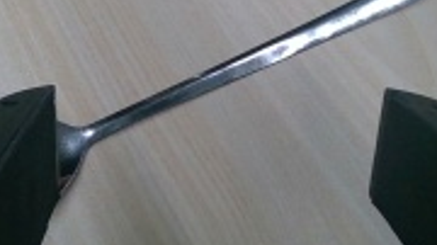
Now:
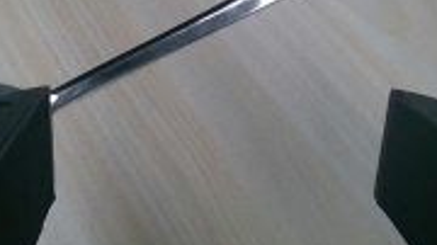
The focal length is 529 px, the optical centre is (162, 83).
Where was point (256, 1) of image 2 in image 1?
[289, 47]
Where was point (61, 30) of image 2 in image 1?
[101, 64]
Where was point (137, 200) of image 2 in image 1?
[169, 237]
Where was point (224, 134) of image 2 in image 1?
[255, 177]
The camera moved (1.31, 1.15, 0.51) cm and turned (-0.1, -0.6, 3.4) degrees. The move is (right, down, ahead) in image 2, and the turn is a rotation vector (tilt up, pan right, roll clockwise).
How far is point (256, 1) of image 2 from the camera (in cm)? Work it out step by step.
Match in image 1: (289, 47)
Lens distortion: small
Without the rotation = (289, 47) rotated by (0.1, 0.6, -3.4) degrees = (292, 38)
Parallax in y = 38 - 1 = 37 px
Pixels from centre = 38 - 83 = -45 px
Depth = (focal length * move down - pixels from centre * move ahead) / parallax = (529 * 1.15 - (-45) * 0.51) / 37 = (608.35 - (-22.95)) / 37 = 631.3 / 37 = 17.1 cm
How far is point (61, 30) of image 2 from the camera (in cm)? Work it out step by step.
Match in image 1: (101, 64)
Lens distortion: small
Without the rotation = (101, 64) rotated by (0.1, 0.6, -3.4) degrees = (106, 67)
Parallax in x = 106 - 61 = 45 px
Pixels from centre = 106 - 162 = -56 px
Depth = (focal length * move right - pixels from centre * move ahead) / parallax = (529 * 1.31 - (-56) * 0.51) / 45 = (692.99 - (-28.56)) / 45 = 721.55 / 45 = 16.0 cm
